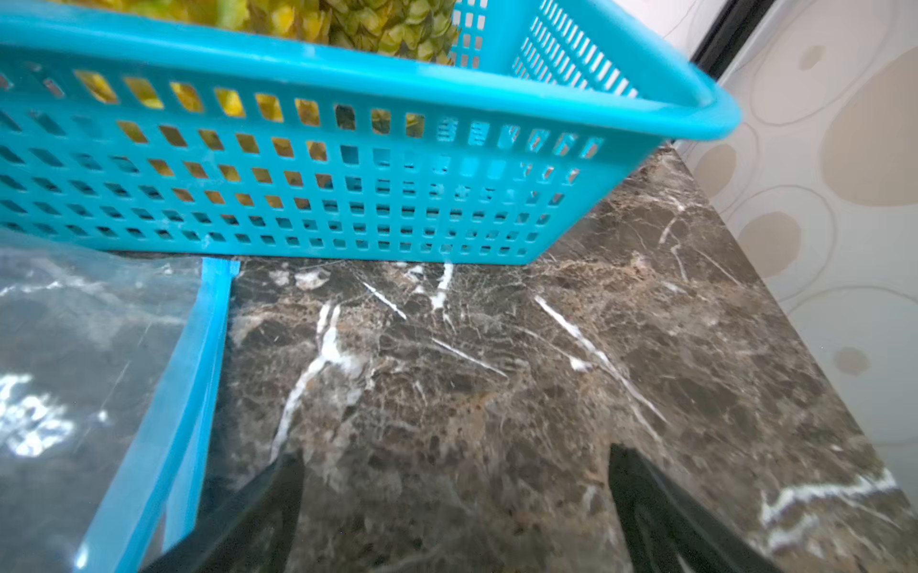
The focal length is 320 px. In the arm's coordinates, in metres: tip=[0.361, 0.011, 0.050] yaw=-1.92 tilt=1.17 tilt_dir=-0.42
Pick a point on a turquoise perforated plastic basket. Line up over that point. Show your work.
Turquoise perforated plastic basket: pixel (466, 192)
Where the gripper would land: (440, 492)
Gap right in the picture ≈ -0.003 m
Gap up in the picture ≈ 0.095 m
Picture right, in the arm's axes = (cos(yaw), sin(yaw)) = (cos(-1.92), sin(-1.92)) = (-0.342, -0.940)
Picture up, in the arm's axes = (-sin(yaw), cos(yaw)) = (0.940, -0.342)
Move = gap right × picture right + gap up × picture up = -0.003 × (-0.342, -0.940) + 0.095 × (0.940, -0.342) = (0.090, -0.030) m
Goal = tip + move = (0.361, 0.011) + (0.090, -0.030) = (0.451, -0.019) m
Distance to move = √(0.090² + (-0.030)²) = 0.095 m
Lined up to begin with (within 0.02 m)? 0.095 ≥ 0.02, so no
